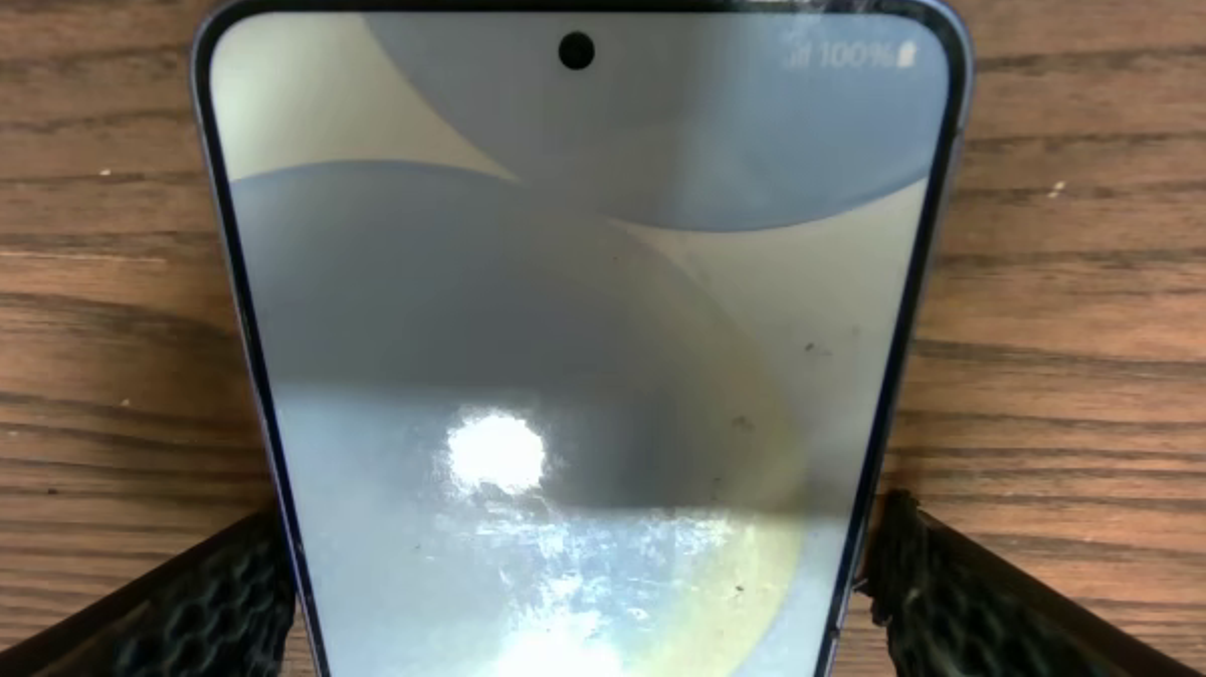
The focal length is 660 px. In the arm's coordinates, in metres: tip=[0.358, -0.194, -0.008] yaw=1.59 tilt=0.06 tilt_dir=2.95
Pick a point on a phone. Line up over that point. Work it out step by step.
Phone: pixel (577, 193)
Going straight down, the gripper lands at: (558, 548)
Gap right in the image ≈ 0.002 m
Gap up in the image ≈ 0.054 m
Image right, in the arm's axes = (cos(yaw), sin(yaw)) = (cos(1.59), sin(1.59)) = (-0.019, 1.000)
Image up, in the arm's axes = (-sin(yaw), cos(yaw)) = (-1.000, -0.019)
Move = gap right · image right + gap up · image up = 0.002 · (-0.019, 1.000) + 0.054 · (-1.000, -0.019) = (-0.054, 0.001) m
Goal = tip + move = (0.358, -0.194) + (-0.054, 0.001) = (0.304, -0.193) m
Distance to move = √((-0.054)² + 0.001²) = 0.054 m
Lined up already (within 0.02 m)? 0.054 ≥ 0.02, so no
